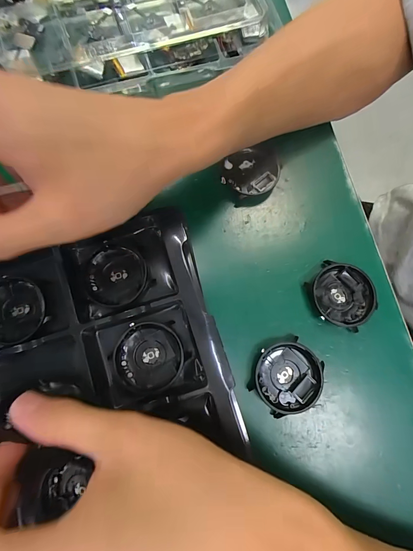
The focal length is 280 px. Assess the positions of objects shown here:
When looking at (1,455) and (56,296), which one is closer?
(1,455)

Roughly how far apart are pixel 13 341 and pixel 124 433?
4.29 inches

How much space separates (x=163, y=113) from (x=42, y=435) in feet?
0.55

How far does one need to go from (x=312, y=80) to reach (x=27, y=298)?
0.24m

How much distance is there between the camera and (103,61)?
0.22m

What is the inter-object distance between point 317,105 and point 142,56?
147 mm

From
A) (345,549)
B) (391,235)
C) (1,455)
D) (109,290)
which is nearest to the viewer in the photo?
(345,549)

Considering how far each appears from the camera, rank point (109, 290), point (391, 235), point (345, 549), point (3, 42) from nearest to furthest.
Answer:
point (345, 549) → point (109, 290) → point (3, 42) → point (391, 235)

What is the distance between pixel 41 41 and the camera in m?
0.23

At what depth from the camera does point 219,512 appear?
11.2cm

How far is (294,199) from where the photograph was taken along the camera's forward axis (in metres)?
0.52

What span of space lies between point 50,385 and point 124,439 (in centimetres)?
8.2

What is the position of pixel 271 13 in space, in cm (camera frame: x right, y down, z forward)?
(5.9, -23.9, 25.4)

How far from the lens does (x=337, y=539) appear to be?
0.11m

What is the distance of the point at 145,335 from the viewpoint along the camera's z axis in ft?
0.62

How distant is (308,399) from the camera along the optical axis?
18.4 centimetres

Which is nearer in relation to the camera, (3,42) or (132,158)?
(132,158)

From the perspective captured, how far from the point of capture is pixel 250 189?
0.722 ft

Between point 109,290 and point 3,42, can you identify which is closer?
point 109,290

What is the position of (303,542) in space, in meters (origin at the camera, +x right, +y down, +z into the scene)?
(0.038, 0.106, 0.110)

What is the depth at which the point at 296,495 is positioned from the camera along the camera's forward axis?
12.5 centimetres

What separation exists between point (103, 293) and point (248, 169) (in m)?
0.15

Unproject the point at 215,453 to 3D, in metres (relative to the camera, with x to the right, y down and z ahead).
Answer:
(0.004, 0.083, 0.130)
